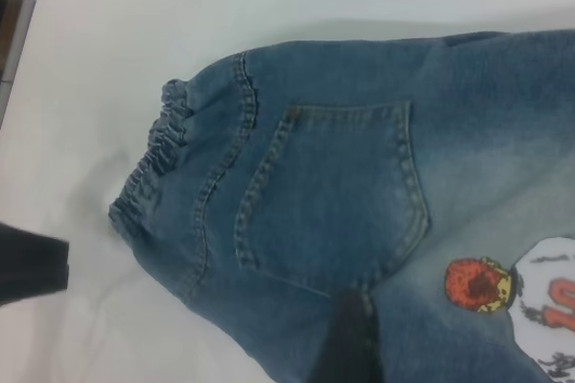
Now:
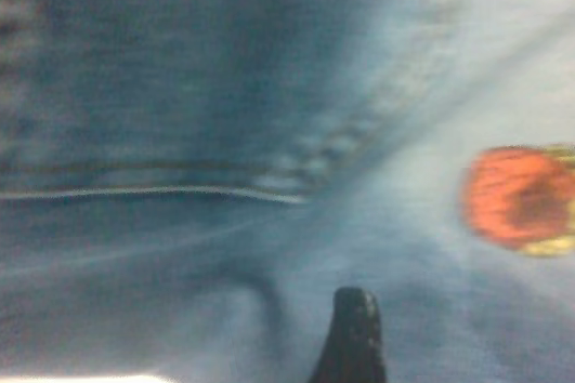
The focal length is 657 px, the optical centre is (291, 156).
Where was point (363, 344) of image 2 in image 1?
on the gripper
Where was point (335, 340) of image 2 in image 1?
on the gripper
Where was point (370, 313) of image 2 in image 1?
on the gripper
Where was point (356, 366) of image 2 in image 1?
on the gripper
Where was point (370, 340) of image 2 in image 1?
on the gripper
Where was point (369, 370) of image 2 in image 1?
on the gripper
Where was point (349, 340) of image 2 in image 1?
on the gripper
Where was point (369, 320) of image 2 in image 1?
on the gripper
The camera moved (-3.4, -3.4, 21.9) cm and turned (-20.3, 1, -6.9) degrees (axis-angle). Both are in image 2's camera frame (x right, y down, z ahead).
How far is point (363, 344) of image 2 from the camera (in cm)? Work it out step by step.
Same point in image 1: it moves with the camera, so can't triangulate
Depth ≈ 10.1 cm
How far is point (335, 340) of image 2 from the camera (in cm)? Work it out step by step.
Same point in image 1: it moves with the camera, so can't triangulate
Depth ≈ 10.3 cm
